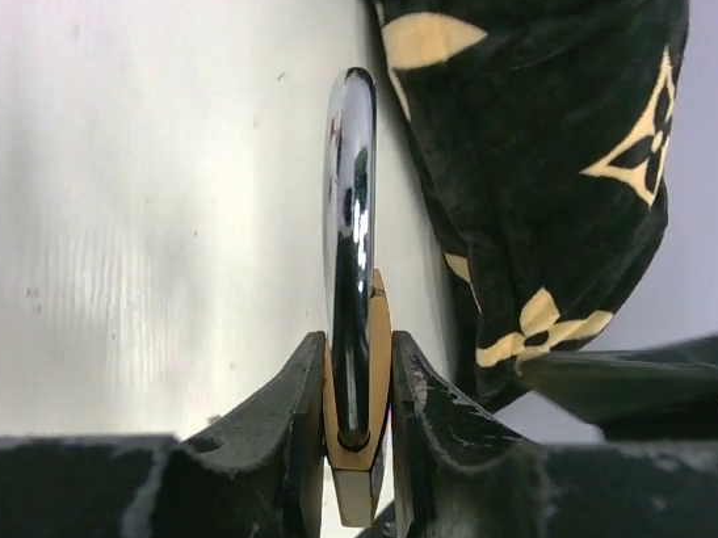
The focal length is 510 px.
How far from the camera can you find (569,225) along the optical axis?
433 millimetres

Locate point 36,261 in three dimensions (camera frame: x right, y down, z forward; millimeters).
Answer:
(-104, -2, 165)

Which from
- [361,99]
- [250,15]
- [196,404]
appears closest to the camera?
[361,99]

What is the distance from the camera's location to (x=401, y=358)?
0.388 feet

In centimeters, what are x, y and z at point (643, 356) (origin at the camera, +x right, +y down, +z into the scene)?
(9.6, 3.0, 17.0)

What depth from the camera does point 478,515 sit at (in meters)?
0.039

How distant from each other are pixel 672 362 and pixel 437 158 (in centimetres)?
27.1

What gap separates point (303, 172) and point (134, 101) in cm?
12.0

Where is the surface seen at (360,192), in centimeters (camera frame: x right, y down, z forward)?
(0.0, -1.5, 10.4)

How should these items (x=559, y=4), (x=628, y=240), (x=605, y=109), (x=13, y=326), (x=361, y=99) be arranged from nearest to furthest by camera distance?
1. (x=361, y=99)
2. (x=13, y=326)
3. (x=559, y=4)
4. (x=605, y=109)
5. (x=628, y=240)

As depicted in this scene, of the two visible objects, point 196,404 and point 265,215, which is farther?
point 265,215

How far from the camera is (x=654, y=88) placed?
1.274 feet

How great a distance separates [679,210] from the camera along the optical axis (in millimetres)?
675

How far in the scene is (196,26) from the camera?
0.226 meters

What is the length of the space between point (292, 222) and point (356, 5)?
175mm

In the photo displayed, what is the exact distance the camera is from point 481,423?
3.25 inches

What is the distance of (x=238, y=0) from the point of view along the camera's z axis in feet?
0.822

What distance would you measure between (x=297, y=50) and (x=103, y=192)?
0.520 feet

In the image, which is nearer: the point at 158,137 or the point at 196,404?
the point at 158,137

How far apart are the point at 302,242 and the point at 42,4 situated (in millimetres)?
169

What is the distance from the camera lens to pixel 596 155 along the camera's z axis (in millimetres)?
397

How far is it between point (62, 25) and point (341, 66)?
20.1cm

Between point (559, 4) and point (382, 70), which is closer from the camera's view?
point (559, 4)
